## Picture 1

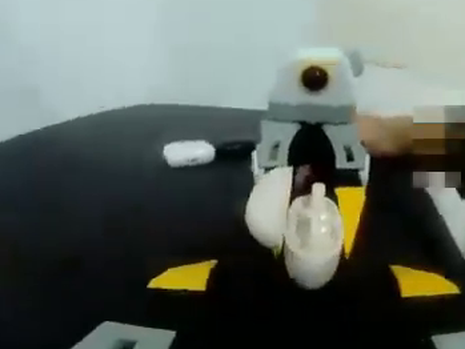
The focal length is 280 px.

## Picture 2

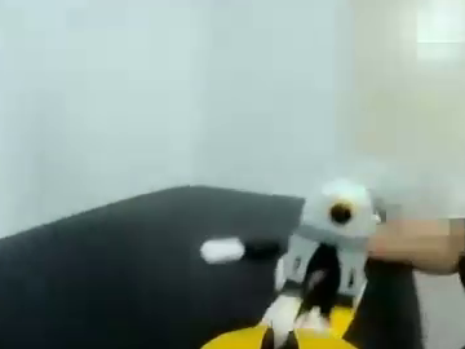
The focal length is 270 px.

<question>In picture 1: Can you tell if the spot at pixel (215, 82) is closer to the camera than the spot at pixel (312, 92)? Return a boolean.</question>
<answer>false</answer>
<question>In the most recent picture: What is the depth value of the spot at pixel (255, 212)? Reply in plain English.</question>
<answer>The depth is 61.9 centimeters.</answer>
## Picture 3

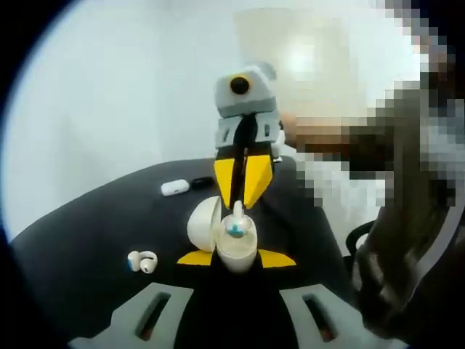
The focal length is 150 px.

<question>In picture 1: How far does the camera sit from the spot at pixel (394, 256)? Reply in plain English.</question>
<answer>Depth: 15.0 centimeters.</answer>
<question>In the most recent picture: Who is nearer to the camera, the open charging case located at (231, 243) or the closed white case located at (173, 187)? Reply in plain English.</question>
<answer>I'd say the open charging case.</answer>
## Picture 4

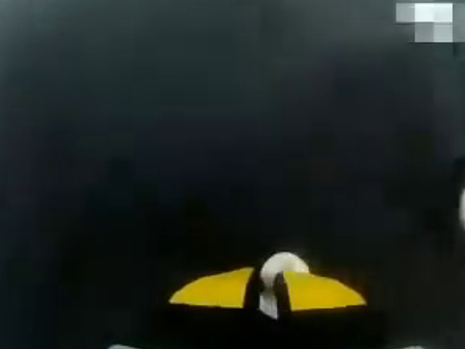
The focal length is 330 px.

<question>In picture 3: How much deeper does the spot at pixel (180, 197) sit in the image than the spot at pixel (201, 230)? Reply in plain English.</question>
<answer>That's about 18.3 centimeters.</answer>
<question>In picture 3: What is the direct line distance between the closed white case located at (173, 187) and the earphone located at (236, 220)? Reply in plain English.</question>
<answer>22.2 centimeters or so.</answer>
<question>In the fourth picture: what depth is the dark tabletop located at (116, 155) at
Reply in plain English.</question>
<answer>18.1 centimeters or so.</answer>
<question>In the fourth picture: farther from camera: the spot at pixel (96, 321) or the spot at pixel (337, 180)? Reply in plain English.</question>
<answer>the spot at pixel (337, 180)</answer>
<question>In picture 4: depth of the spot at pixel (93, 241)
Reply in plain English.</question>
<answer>About 15.4 centimeters from the camera.</answer>
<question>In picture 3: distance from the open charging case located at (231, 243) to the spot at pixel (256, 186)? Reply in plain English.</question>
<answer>Looks like 4.8 centimeters.</answer>
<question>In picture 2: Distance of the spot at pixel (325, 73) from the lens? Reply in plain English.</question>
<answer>69.6 centimeters, roughly.</answer>
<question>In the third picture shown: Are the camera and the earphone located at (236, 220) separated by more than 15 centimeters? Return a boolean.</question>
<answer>false</answer>
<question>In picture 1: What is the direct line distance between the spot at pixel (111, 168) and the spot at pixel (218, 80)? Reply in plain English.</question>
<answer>My estimate is 51.0 centimeters.</answer>
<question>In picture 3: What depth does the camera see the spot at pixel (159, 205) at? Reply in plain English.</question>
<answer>Approximately 23.9 centimeters.</answer>
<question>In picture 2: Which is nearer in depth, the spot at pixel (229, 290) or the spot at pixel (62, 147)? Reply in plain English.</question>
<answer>The spot at pixel (229, 290) is closest.</answer>
